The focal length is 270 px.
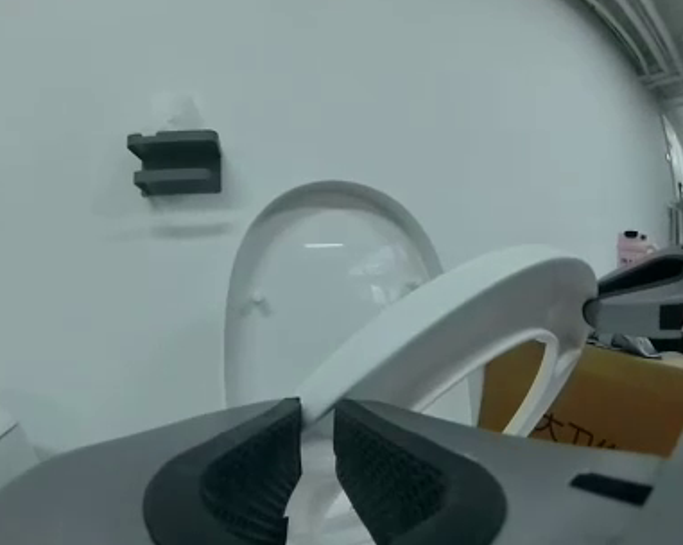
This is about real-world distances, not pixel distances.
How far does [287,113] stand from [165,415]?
740 millimetres

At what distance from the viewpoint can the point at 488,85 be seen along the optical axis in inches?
28.92

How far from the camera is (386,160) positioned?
62.6 cm

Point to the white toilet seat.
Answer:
(465, 320)

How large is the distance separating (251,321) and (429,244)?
0.302 m

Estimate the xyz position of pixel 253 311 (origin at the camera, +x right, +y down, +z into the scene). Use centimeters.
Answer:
(-12.0, 5.3, 35.4)

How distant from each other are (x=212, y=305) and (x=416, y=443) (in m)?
0.538

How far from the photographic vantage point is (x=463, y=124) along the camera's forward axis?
70.0 centimetres

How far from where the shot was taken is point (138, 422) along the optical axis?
477 millimetres

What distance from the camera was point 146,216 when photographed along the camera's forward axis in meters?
0.465

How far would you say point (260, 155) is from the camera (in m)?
0.533

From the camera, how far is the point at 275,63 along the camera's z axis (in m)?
0.526

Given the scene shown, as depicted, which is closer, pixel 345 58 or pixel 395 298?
pixel 395 298

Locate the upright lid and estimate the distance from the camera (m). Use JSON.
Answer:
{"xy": [321, 273], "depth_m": 0.399}

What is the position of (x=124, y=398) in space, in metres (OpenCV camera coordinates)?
(-0.481, 0.289, 0.465)

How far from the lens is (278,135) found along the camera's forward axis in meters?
0.542

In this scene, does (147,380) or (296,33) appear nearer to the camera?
(147,380)

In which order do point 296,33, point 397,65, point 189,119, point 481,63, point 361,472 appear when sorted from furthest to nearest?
point 481,63, point 397,65, point 296,33, point 189,119, point 361,472

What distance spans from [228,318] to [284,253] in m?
0.122
